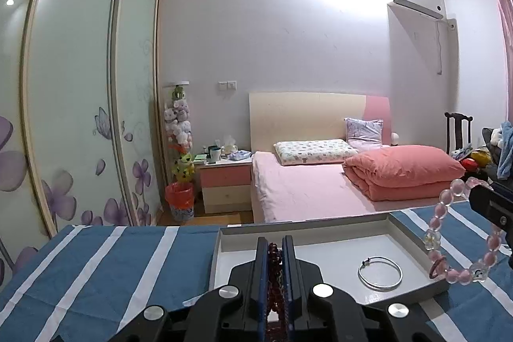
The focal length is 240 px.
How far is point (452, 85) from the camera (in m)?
2.42
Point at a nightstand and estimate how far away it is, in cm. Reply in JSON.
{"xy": [226, 180], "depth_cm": 207.1}
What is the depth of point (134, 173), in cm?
159.8
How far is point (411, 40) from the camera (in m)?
2.20
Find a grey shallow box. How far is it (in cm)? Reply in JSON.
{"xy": [335, 244], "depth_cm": 41.4}
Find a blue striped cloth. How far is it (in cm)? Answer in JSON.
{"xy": [92, 278], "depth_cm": 29.7}
